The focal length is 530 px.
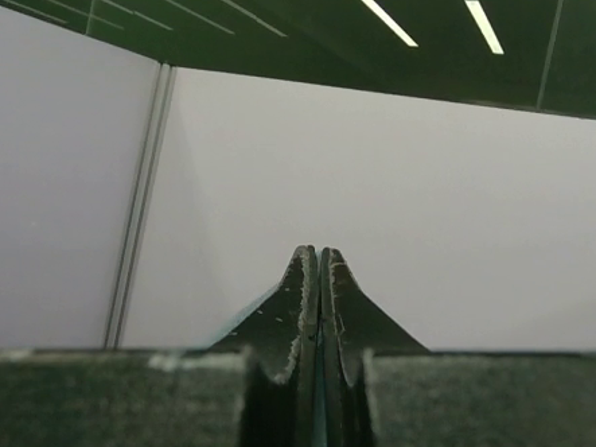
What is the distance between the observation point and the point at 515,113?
0.73 metres

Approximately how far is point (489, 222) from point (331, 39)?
9.380 ft

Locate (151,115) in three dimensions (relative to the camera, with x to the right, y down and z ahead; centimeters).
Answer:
(-30.6, -22.8, 110.6)

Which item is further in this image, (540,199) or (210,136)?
(210,136)

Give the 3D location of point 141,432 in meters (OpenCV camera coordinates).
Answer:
(-0.009, 0.012, 0.032)

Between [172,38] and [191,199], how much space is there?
248.7 centimetres

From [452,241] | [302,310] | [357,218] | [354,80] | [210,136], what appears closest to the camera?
[302,310]

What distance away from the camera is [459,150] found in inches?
30.41

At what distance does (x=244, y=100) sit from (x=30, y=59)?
0.37 meters

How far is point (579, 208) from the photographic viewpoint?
0.69 metres

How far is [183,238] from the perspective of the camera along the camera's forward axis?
3.516 ft

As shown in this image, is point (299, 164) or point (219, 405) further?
point (299, 164)

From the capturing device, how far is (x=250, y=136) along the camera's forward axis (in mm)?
981

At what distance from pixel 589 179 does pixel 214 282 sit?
0.67m

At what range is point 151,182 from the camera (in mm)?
1117

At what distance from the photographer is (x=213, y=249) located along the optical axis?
1031mm

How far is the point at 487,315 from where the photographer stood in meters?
0.76

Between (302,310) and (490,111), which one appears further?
(490,111)

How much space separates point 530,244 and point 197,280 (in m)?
0.62

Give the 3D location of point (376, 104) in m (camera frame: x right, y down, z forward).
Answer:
(0.127, -0.194, 0.843)

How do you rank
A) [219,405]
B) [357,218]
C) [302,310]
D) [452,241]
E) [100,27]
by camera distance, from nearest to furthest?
[219,405], [302,310], [452,241], [357,218], [100,27]

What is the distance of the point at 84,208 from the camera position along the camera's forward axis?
41.11 inches

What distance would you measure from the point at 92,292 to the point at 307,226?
0.49m
